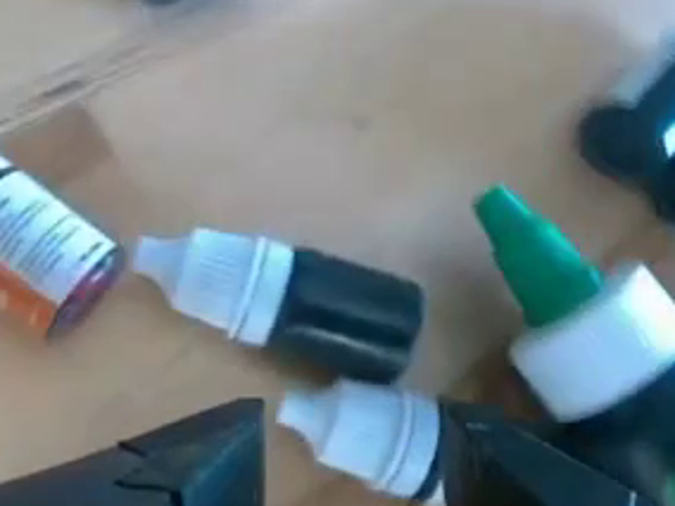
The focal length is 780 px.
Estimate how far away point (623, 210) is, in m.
0.167
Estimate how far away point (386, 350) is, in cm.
12.8
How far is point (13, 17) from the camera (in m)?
0.144
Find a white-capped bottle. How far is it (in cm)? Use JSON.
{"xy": [374, 438], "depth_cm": 12.4}
